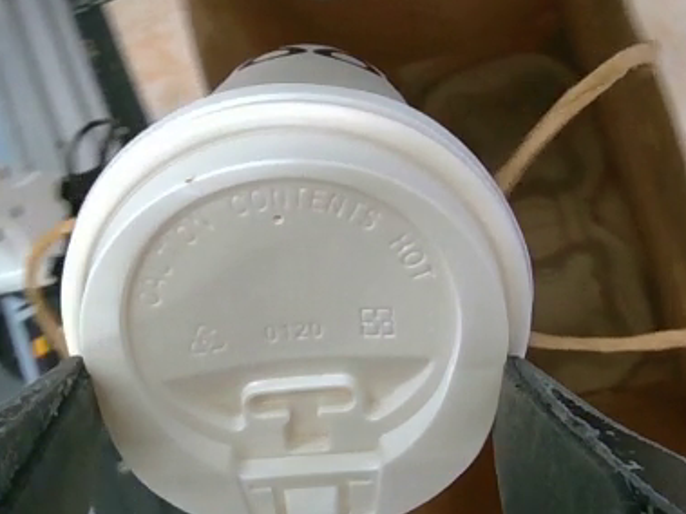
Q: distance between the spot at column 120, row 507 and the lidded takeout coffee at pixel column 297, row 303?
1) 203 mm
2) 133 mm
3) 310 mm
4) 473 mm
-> 4)
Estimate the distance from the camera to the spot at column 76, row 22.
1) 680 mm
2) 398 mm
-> 1)
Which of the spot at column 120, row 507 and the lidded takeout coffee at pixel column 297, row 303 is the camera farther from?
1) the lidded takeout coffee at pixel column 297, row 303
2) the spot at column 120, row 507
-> 2)
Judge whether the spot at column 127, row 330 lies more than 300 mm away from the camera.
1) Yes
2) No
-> 2)
